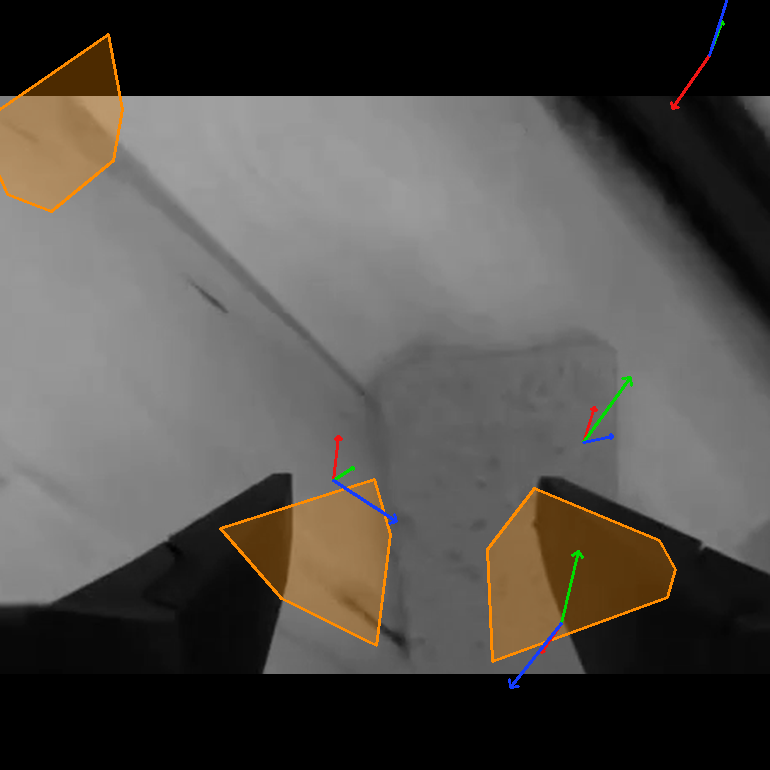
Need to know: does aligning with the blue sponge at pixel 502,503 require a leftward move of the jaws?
no
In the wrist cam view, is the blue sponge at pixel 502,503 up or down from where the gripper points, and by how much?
down 2.4 centimeters
